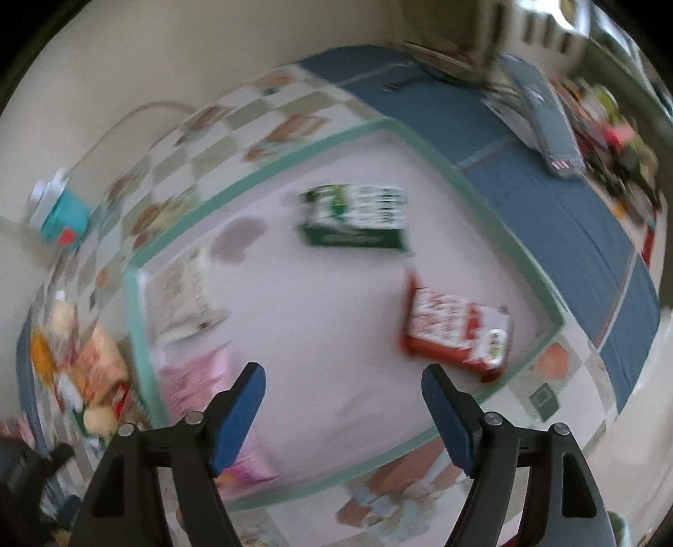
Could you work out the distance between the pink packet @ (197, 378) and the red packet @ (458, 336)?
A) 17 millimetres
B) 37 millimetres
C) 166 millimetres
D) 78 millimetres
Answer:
C
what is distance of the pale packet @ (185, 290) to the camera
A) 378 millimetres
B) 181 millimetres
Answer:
B
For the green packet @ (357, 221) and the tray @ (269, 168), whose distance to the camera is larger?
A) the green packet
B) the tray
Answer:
B
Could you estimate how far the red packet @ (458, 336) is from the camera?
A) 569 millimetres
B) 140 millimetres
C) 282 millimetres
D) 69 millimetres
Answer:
B
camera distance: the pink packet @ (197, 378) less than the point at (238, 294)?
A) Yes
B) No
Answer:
A
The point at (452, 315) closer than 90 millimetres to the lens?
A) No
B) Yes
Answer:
A
